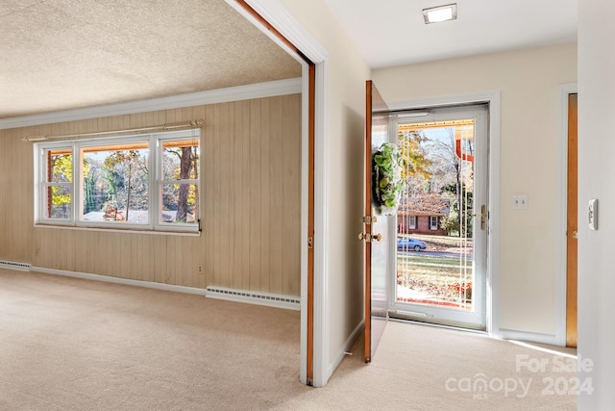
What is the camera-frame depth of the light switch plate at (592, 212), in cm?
110.5
